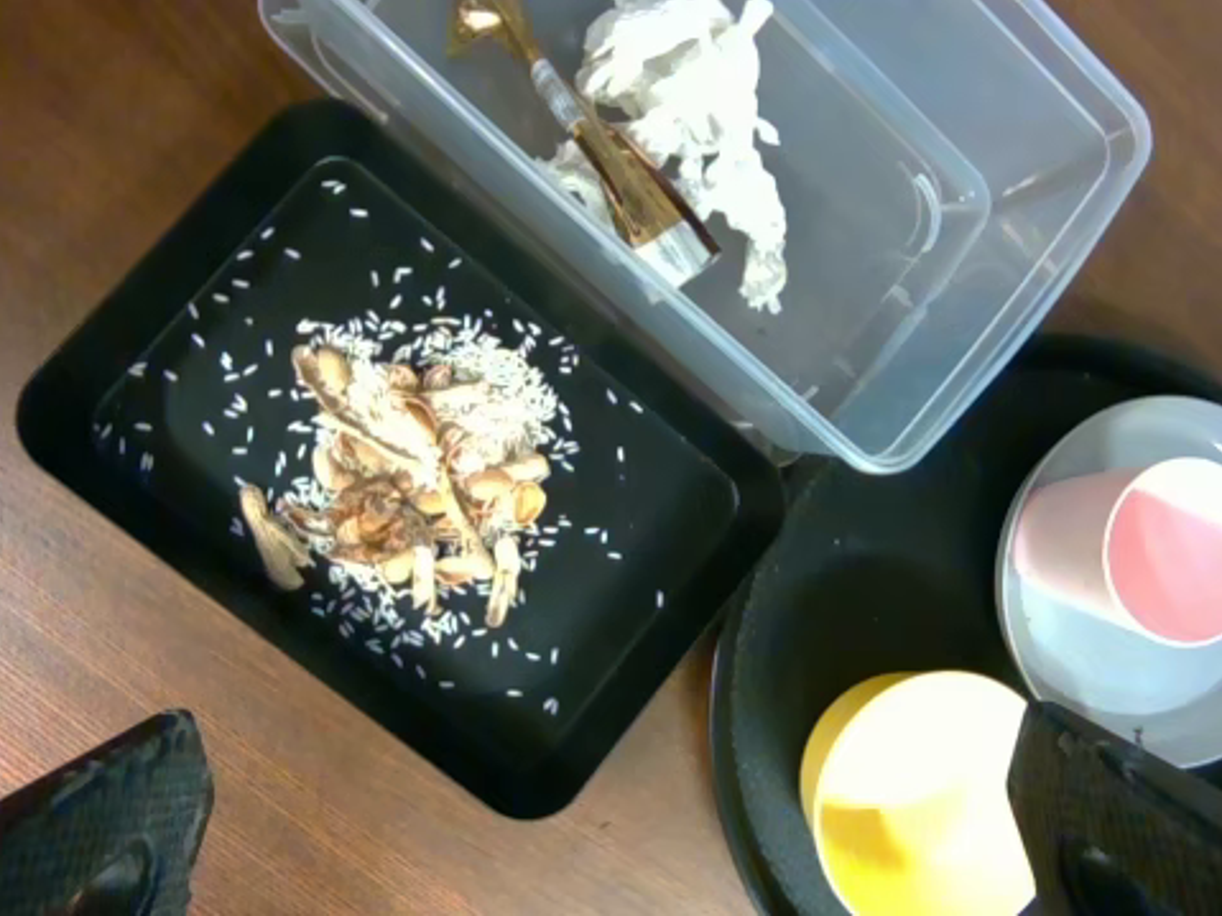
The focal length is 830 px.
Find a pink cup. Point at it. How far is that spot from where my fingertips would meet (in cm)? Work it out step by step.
Where the fingertips would meet: at (609, 753), depth ≈ 9.5 cm
Pink cup: at (1177, 544), depth ≈ 33.6 cm
Forward = object depth − fingertip depth = 33.6 − 9.5 = 24.1 cm
Right of the fingertips ≈ 23.0 cm
Down from the fingertips ≈ 0.1 cm
Distance = √(forward² + right² + down²) = √(24.1² + 23.0² + 0.1²) = 33.3 cm
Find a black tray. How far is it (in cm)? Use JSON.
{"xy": [133, 381], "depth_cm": 35.2}
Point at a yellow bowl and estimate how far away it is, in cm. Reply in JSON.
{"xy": [922, 789], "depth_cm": 40.6}
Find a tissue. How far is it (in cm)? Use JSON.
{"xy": [679, 88], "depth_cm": 36.1}
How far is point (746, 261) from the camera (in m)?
0.39
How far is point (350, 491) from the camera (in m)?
0.36
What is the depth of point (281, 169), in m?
0.35
